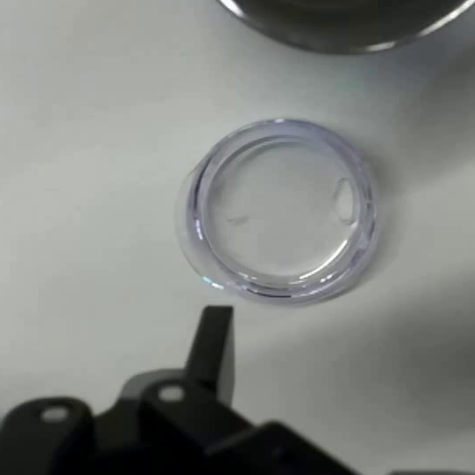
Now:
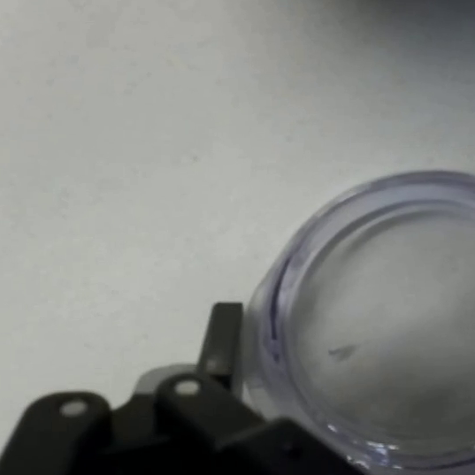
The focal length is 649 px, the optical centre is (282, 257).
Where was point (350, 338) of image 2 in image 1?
[245, 220]
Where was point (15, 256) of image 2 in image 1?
[37, 145]
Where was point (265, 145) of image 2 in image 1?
[206, 96]
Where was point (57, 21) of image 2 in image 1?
[85, 1]
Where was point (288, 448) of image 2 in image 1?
on the gripper
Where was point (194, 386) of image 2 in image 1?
on the gripper
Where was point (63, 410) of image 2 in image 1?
on the gripper
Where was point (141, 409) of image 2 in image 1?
on the gripper
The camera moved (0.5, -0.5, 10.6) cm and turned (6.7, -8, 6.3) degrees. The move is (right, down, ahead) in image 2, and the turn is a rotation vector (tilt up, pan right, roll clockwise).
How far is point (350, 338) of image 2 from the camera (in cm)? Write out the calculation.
In image 1: (245, 220)
Lens distortion: small
Corrected for the turn = (245, 220) rotated by (-6.7, 8, -6.3) degrees = (336, 295)
Parallax in y = 295 − 338 = -43 px
Pixels from centre = 295 − 257 = 38 px
Depth = (focal length × move down − pixels from centre × move ahead) ÷ parallax = (649 × (-0.5) − 38 × 10.6) ÷ (-43) = (-324.5 − 402.8) ÷ (-43) = -727.3 ÷ (-43) = 16.9 cm
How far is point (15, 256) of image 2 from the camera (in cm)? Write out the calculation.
In image 1: (37, 145)
Lens distortion: small
Corrected for the turn = (37, 145) rotated by (-6.7, 8, -6.3) degrees = (132, 246)
Parallax in x = 132 − 15 = 117 px
Pixels from centre = 132 − 282 = -150 px
Depth = (focal length × move right − pixels from centre × move ahead) ÷ parallax = (649 × 0.5 − (-150) × 10.6) ÷ 117 = (324.5 − (-1590)) ÷ 117 = 1914.5 ÷ 117 = 16.4 cm
